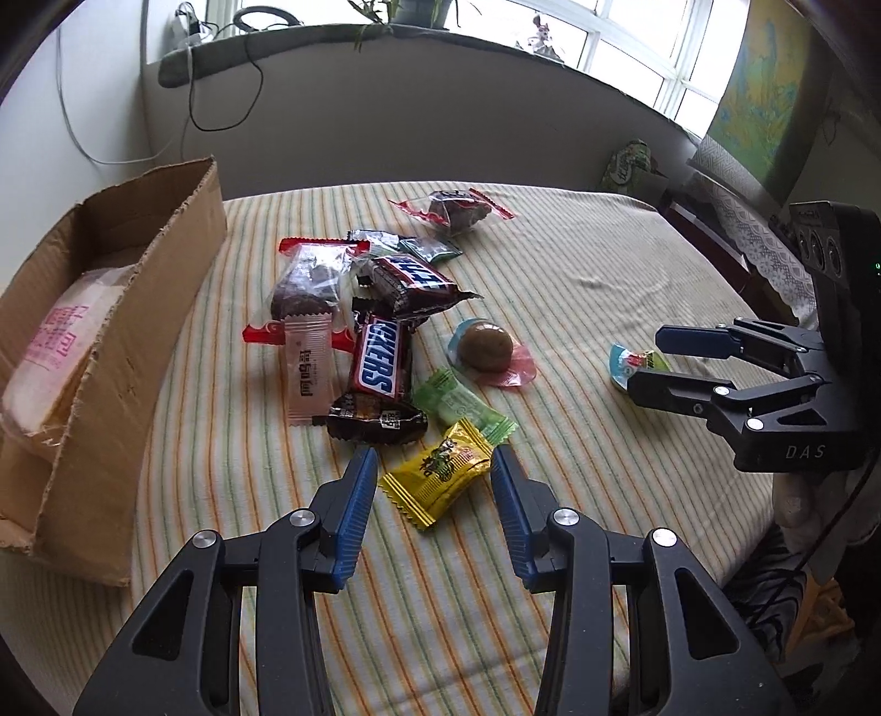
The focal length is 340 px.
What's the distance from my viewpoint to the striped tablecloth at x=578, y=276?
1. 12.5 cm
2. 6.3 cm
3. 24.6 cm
3.
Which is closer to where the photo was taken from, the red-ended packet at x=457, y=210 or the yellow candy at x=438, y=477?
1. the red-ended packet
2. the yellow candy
2.
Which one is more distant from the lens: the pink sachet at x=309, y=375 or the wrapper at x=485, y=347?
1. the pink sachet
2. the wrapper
2.
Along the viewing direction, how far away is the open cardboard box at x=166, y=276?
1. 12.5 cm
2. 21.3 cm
1.
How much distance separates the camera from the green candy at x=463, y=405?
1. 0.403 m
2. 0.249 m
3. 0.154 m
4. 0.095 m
3.
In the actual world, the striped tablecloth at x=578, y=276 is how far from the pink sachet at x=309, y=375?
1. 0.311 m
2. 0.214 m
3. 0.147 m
2.
